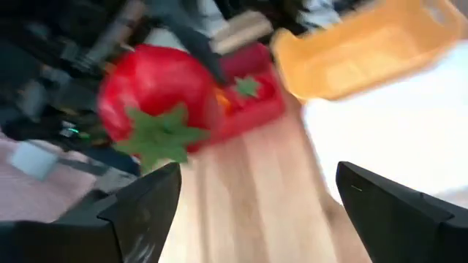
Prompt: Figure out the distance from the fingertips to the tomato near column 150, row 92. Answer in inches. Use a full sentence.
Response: From the fingertips, the distance to the tomato near column 150, row 92 comes to 2.4 inches.

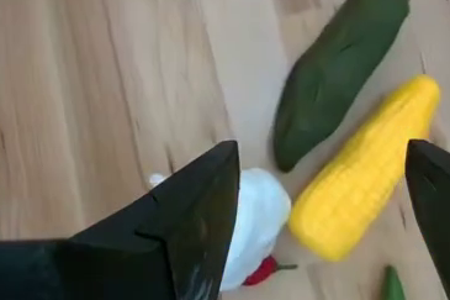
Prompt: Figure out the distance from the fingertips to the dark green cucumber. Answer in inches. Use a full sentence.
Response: From the fingertips, the distance to the dark green cucumber comes to 4.6 inches.

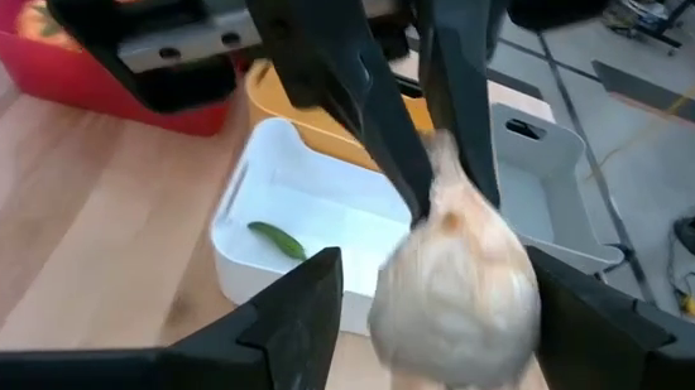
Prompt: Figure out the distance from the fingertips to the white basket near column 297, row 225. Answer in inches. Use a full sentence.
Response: From the fingertips, the distance to the white basket near column 297, row 225 comes to 11.1 inches.

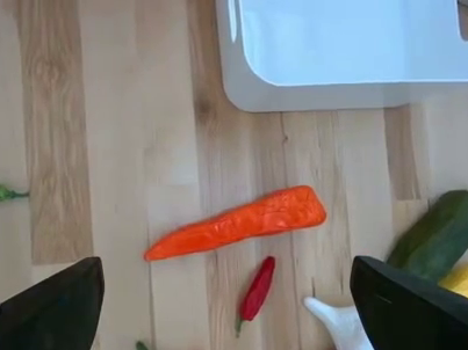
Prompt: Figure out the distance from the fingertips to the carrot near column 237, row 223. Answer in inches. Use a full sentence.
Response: From the fingertips, the distance to the carrot near column 237, row 223 comes to 7.3 inches.

